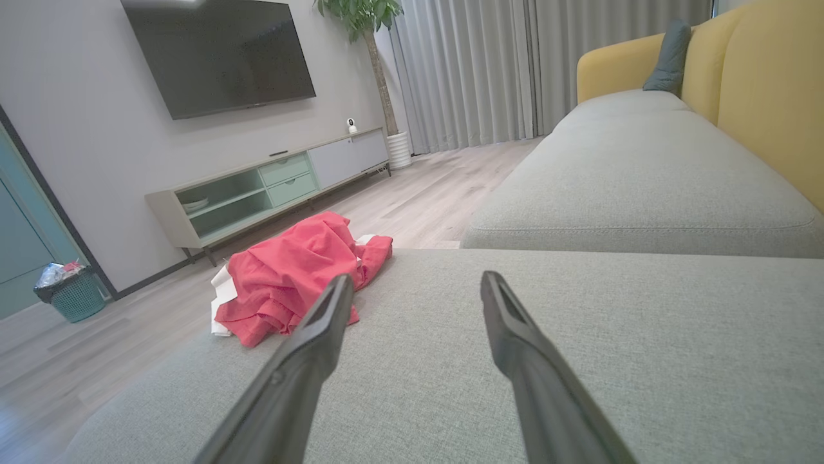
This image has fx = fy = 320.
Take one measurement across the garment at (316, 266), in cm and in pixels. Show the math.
Actual size ~ 25.4 cm
Endpoints: (214, 318), (377, 236)
Apparent size = sqrt((377 - 214)**2 + (318 - 236)**2) = 182 px
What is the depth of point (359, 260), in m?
0.406
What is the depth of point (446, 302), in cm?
34.0
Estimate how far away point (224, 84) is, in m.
2.168
